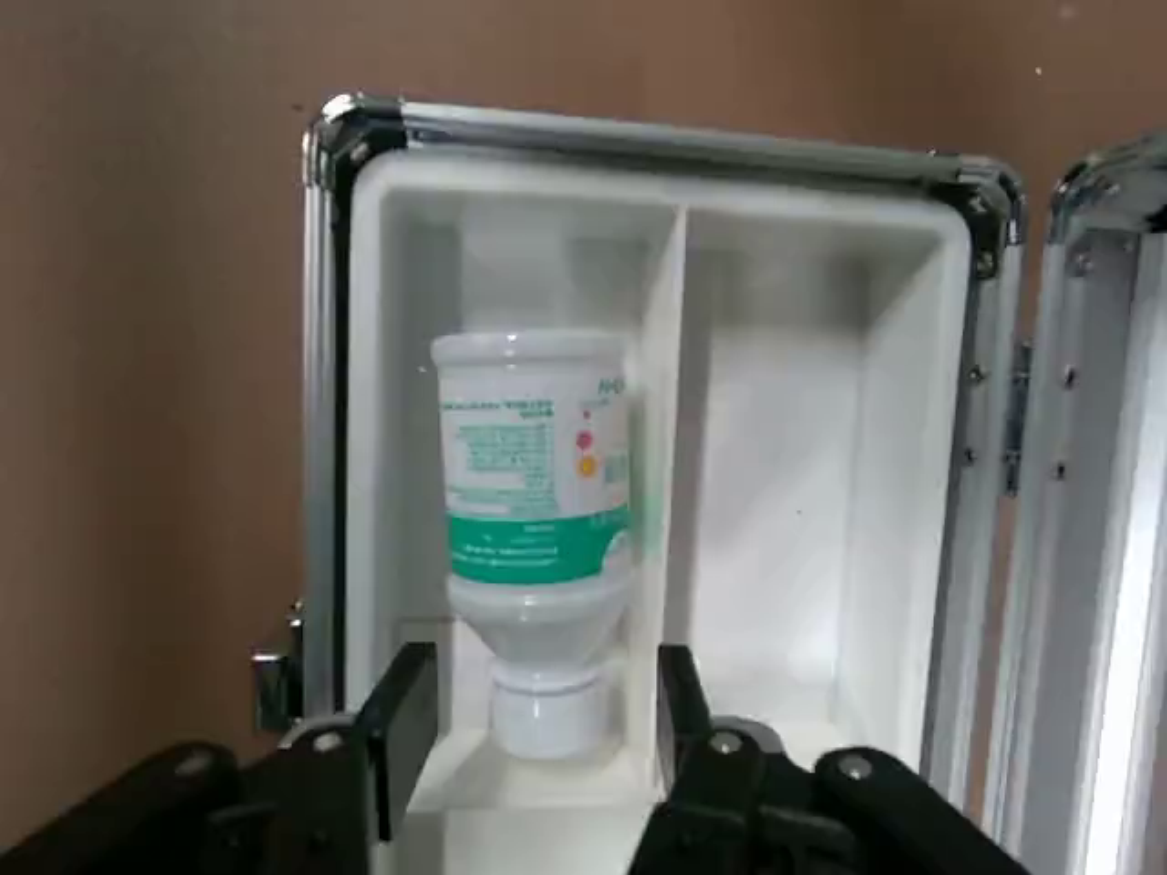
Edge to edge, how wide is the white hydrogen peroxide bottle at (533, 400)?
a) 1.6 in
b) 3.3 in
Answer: a
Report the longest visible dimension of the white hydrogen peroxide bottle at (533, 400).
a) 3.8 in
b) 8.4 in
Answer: a
